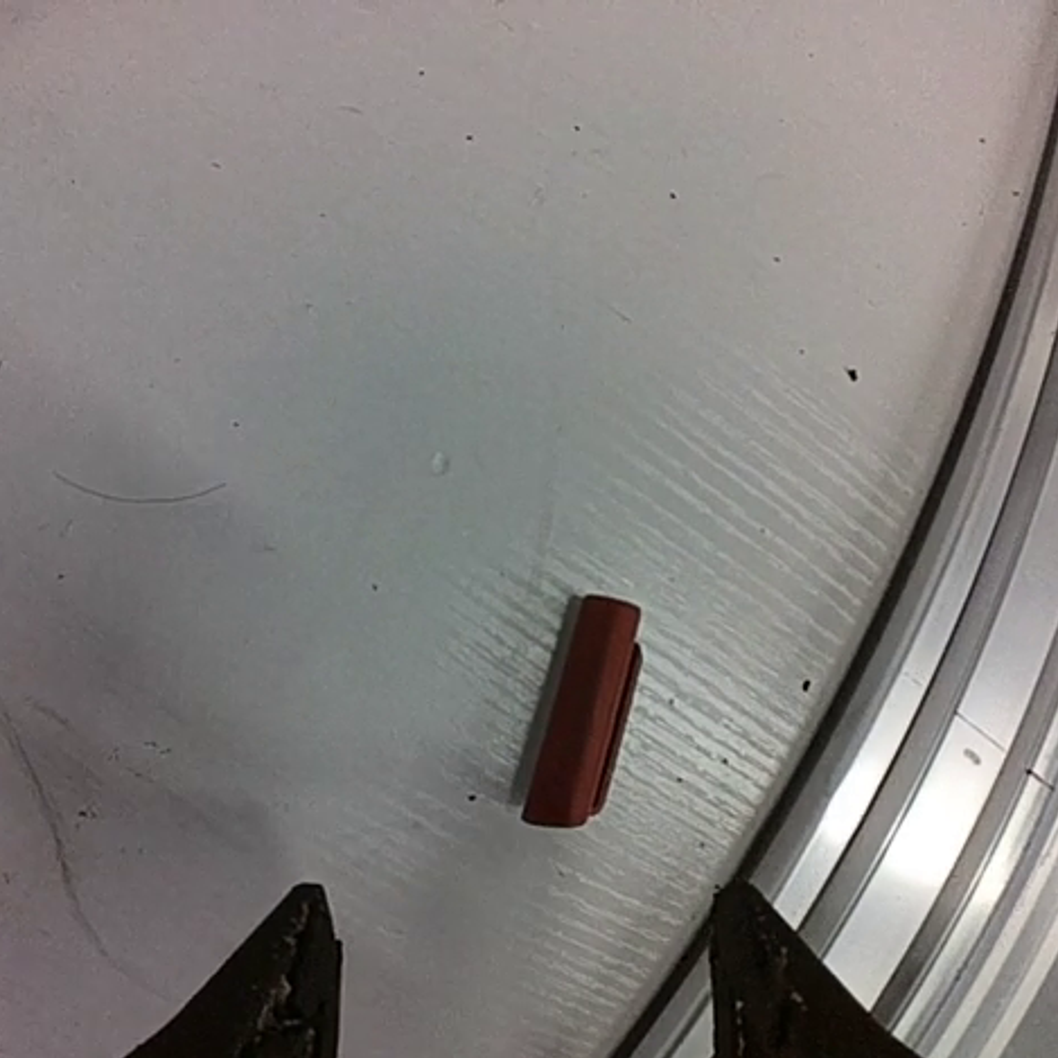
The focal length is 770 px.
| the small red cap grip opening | 15 mm |
